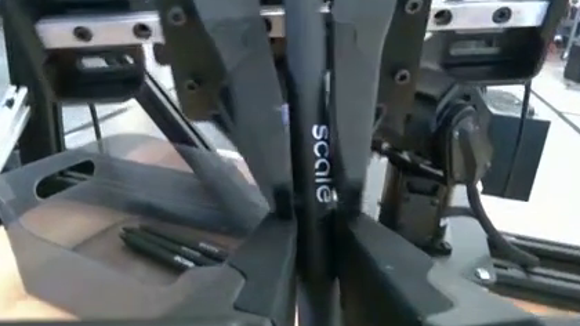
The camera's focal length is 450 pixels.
Input: Does the black pen at [141, 246] lie left or right of the jaws?
Output: That's left.
Input: Camera distance of the black pen at [141, 246]?
Output: Roughly 35.7cm.
Input: In the image seen by the wrist camera, must the arm shift upward or downward to aim at the black pen at [141, 246]?
Output: Camera frame says down.
